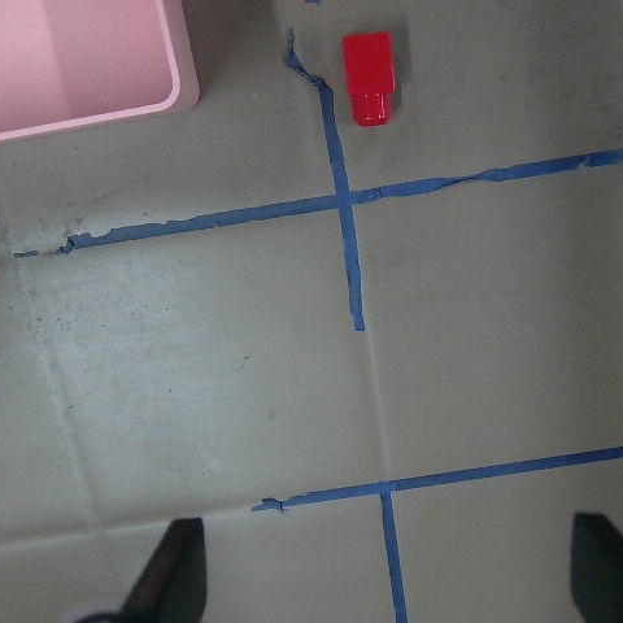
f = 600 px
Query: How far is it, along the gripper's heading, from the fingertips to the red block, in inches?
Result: approximately 10.3 inches
